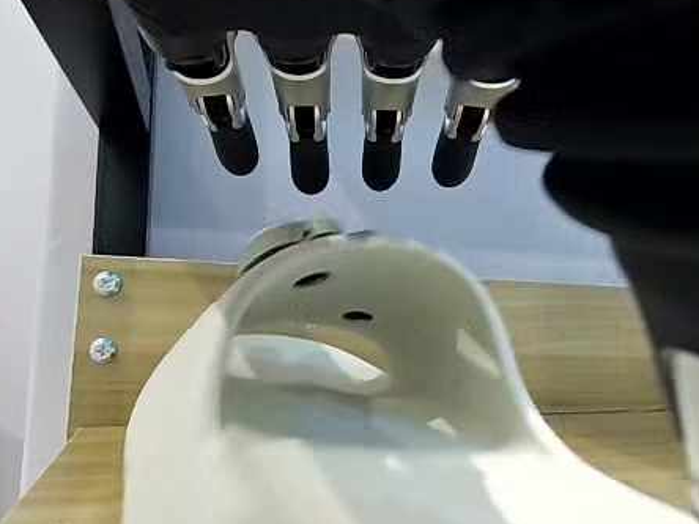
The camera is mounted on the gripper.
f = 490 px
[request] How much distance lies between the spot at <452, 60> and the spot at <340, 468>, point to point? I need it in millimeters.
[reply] 110 mm.
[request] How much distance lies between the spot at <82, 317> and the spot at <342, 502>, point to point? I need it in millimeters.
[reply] 193 mm.
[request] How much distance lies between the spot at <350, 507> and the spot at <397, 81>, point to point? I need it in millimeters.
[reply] 123 mm.
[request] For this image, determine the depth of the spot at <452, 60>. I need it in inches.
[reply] 2.6 in.
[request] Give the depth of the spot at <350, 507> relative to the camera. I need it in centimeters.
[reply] 11.7 cm.
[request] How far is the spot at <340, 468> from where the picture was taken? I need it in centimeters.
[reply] 13.6 cm.
